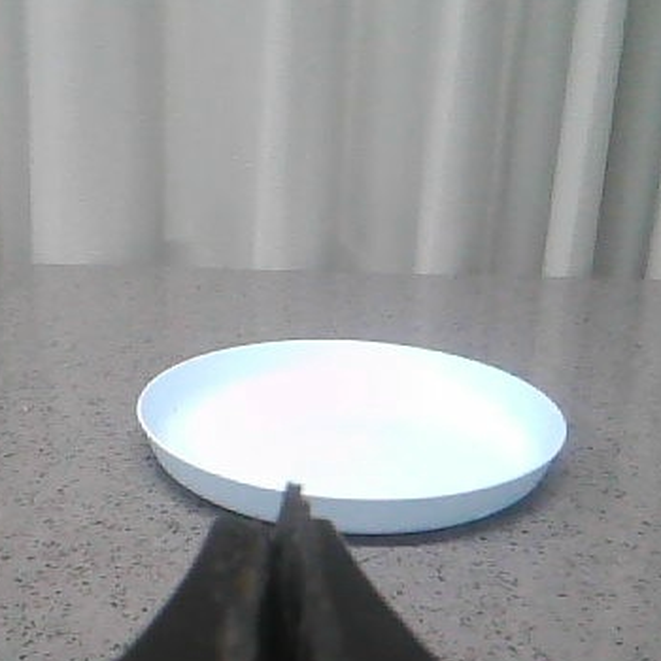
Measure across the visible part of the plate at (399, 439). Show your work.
Actual size ≈ 17.5 cm
Opposite edges: (138, 414), (555, 456)
Apparent size = sqrt((555 - 138)^2 + (456 - 414)^2) = 419 px
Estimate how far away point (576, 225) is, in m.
0.738
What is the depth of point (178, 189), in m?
0.741
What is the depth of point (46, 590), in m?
0.301
